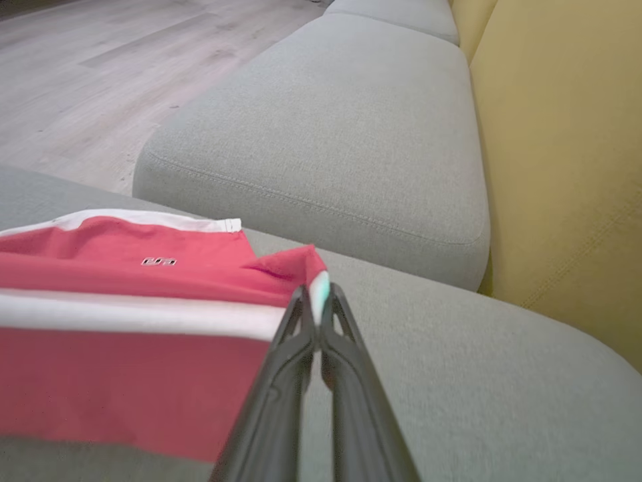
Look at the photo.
For the spot at pixel (15,225) and the spot at pixel (40,422), how much farther from the camera is the first? In centimeters, please.
Answer: Depth difference is 12.2 cm.
Which is the far one, the spot at pixel (330,40) or the spot at pixel (461,213)?
Answer: The spot at pixel (330,40) is the farther one.
What's the z-distance of the spot at pixel (621,126) from the camera? In centimeters, please.
Answer: Close to 36.0 cm.
What distance is there between the spot at pixel (40,422) and the spot at pixel (330,40)? In centimeters, please.
Answer: Estimated: 97.8 cm.
